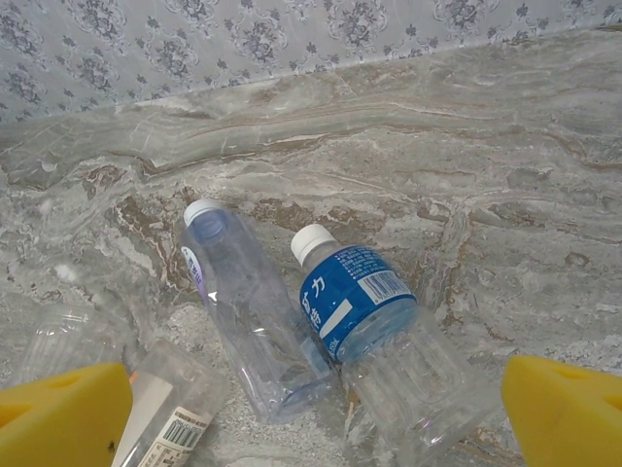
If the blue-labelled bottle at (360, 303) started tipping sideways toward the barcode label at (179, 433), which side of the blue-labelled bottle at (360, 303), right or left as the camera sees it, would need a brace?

left

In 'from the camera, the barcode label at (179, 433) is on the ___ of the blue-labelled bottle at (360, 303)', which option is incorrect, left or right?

right

